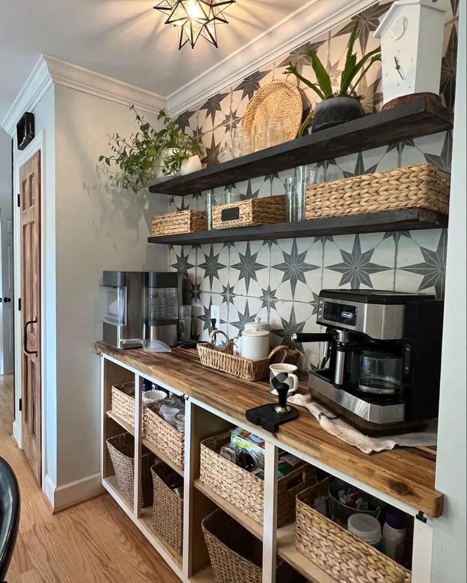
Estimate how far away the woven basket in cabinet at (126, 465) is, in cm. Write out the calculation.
Endpoints: (124, 432), (146, 507)
Physical size ≈ 42.4 cm
Apparent size = √((146 - 124)² + (507 - 432)²) = 78 px
Focal length ≈ 370 px
Distance from the camera = focal length × physical size / apparent size = 370 × 42.4 / 78 = 201.1 cm
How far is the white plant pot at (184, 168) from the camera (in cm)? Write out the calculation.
Endpoints: (155, 176), (202, 164)
Physical size ≈ 26.2 cm
Apparent size = √((202 - 155)² + (176 - 164)²) = 49 px
Distance from the camera = focal length × physical size / apparent size = 370 × 26.2 / 49 = 197.8 cm
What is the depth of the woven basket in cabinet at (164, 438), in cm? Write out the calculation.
Endpoints: (145, 406), (182, 469)
Physical size ≈ 33.4 cm
Apparent size = √((182 - 145)² + (469 - 406)²) = 73 px
Distance from the camera = focal length × physical size / apparent size = 370 × 33.4 / 73 = 169.3 cm
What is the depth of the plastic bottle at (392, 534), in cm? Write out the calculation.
Endpoints: (395, 508), (393, 559)
Physical size ≈ 14.6 cm
Apparent size = √((395 - 393)² + (559 - 508)²) = 51 px
Distance from the camera = focal length × physical size / apparent size = 370 × 14.6 / 51 = 105.9 cm
